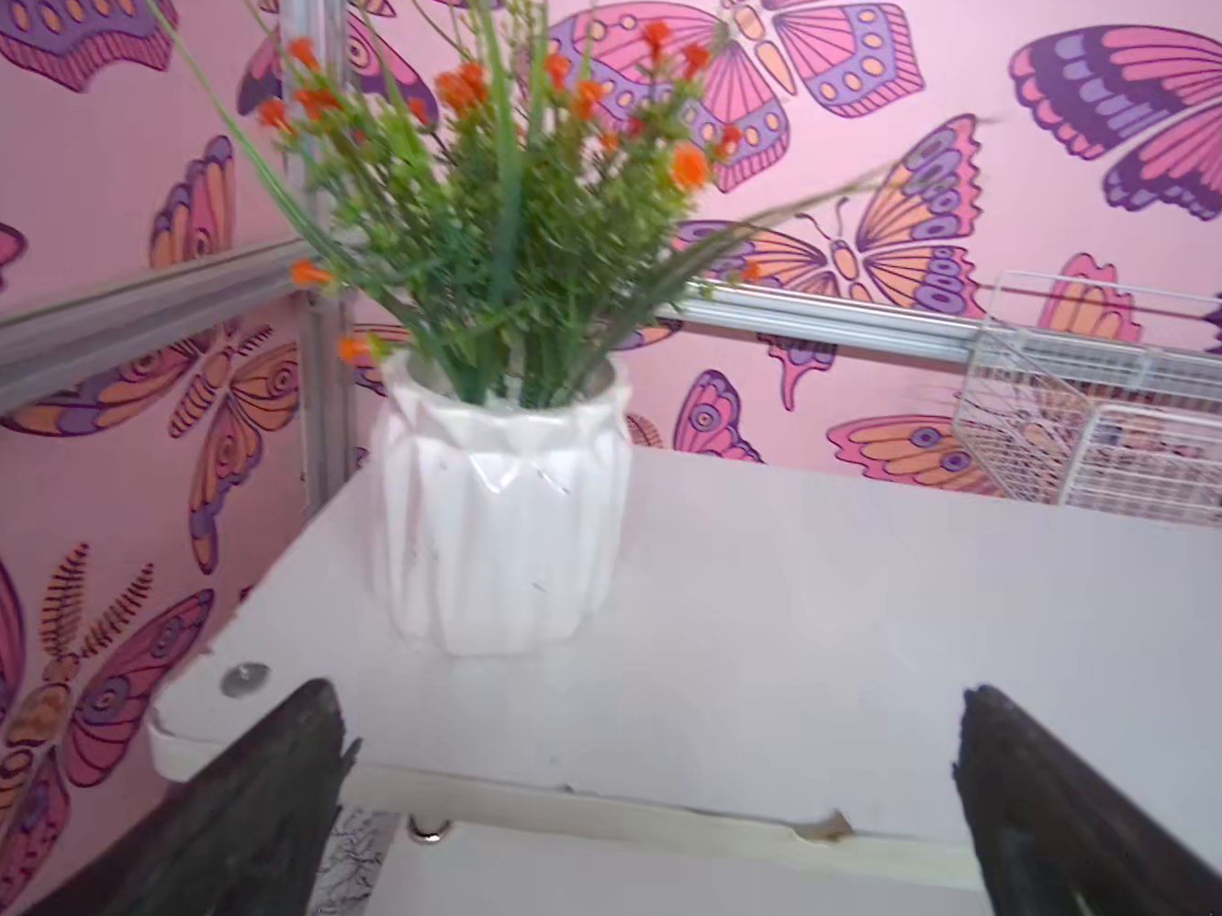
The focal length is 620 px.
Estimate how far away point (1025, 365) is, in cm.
49.4
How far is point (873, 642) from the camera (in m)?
0.226
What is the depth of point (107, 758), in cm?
36.1
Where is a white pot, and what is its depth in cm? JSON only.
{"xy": [501, 484], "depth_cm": 18.0}
